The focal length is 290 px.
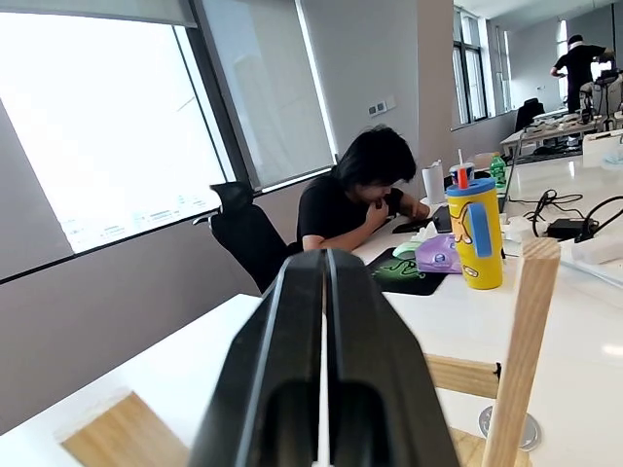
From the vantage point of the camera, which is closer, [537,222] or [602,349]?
[602,349]

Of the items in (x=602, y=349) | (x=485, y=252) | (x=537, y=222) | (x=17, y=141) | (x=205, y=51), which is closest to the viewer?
(x=602, y=349)

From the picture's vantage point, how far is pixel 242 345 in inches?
2.48

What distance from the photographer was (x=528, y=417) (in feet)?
1.01

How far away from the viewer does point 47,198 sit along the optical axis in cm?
123.7

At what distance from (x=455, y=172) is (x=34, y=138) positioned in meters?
1.69

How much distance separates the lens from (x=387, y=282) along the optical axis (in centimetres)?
72.4

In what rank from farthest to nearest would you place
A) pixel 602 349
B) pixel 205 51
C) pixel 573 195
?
pixel 205 51 → pixel 573 195 → pixel 602 349

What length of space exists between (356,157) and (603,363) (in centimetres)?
82.0

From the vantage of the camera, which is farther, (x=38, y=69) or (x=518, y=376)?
(x=38, y=69)

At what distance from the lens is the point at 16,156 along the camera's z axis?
1.16m

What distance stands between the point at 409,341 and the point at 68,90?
6.248 feet

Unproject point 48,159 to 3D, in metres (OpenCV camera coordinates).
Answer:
(-1.196, -0.396, 1.312)

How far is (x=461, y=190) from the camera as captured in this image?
1.711 feet

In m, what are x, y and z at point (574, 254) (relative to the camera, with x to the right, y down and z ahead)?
(0.488, 0.013, 0.556)

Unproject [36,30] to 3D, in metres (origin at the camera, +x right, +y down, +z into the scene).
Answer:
(-1.234, -0.958, 1.258)

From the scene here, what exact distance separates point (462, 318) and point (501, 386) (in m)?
0.41

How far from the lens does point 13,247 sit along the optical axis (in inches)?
45.82

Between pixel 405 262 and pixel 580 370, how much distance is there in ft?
1.57

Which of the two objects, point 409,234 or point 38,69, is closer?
point 409,234

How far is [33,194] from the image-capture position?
3.941ft

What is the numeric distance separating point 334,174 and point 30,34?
1480 millimetres

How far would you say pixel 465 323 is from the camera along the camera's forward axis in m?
0.49
